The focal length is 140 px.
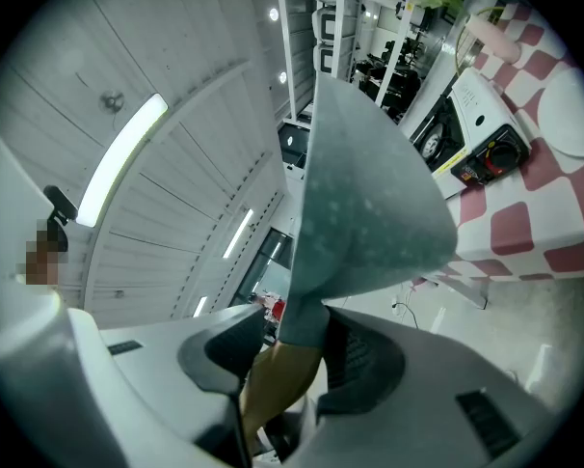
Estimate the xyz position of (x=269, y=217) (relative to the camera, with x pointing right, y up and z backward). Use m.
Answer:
(-0.770, 0.559, -4.923)

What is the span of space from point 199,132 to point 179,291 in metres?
2.84

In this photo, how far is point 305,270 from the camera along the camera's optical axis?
2.69 inches

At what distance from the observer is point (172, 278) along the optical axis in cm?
211.5

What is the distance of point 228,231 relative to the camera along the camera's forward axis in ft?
10.57

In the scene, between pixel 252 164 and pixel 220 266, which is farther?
pixel 220 266

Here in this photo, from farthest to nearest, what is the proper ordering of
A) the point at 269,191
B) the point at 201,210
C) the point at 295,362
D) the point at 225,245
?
the point at 269,191 → the point at 225,245 → the point at 201,210 → the point at 295,362

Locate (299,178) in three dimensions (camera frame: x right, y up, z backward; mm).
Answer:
(253, 1949, -5007)

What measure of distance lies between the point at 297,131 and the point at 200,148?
508.0 centimetres

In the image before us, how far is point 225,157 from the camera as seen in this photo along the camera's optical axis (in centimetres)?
216.5

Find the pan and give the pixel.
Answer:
(362, 194)

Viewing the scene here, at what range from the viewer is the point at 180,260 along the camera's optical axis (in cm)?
218.7

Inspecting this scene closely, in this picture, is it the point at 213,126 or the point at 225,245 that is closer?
the point at 213,126

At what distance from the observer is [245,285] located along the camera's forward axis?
4.91 meters

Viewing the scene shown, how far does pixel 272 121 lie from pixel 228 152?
3.871ft

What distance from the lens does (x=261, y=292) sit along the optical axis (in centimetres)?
484.9

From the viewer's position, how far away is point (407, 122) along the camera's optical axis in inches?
41.70

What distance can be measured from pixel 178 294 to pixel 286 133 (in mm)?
6584
